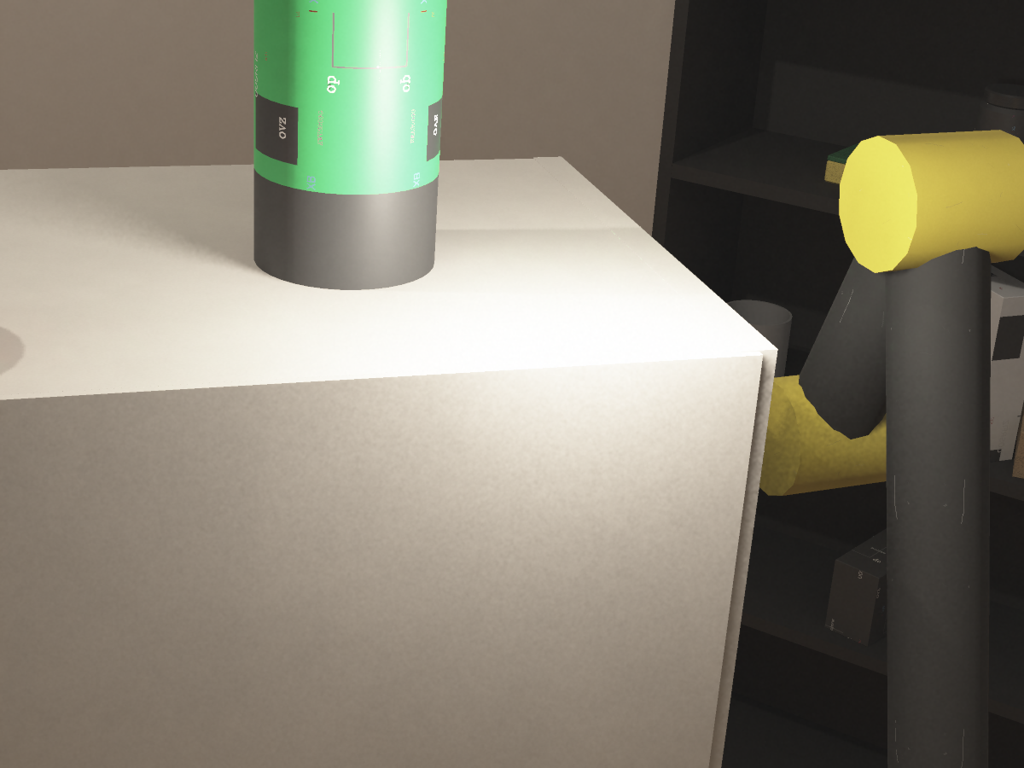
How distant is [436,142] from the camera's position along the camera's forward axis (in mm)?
676

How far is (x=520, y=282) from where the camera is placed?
2.269ft

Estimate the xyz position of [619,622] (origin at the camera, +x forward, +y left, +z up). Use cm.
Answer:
(66.5, -4.3, -9.5)

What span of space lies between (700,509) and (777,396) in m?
0.185

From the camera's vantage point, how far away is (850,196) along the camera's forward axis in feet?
2.463

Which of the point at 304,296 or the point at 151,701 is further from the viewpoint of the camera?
the point at 304,296

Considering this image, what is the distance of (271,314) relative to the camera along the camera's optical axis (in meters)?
0.641

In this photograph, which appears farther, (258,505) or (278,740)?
(278,740)

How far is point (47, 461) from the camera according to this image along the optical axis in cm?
56.8

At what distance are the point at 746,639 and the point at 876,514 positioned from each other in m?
0.311

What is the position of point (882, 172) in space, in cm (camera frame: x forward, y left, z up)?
(72.6, -16.1, 9.2)

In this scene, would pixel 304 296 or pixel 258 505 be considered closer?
pixel 258 505

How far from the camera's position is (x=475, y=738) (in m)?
0.668

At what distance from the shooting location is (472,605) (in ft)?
2.106

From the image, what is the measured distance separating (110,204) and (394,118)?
0.567 ft

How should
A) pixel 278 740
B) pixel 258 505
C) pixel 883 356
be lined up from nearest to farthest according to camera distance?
1. pixel 258 505
2. pixel 278 740
3. pixel 883 356

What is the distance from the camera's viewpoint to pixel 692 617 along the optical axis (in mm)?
675

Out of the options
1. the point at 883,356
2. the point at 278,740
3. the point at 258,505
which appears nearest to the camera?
the point at 258,505

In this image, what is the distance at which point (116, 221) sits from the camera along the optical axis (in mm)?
732

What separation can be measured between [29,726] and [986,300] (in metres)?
0.437

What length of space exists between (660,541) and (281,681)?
0.156 m

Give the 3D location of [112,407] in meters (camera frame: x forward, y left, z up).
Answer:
(0.567, 0.136, -0.008)

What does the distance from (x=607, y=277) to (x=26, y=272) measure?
23.7 centimetres
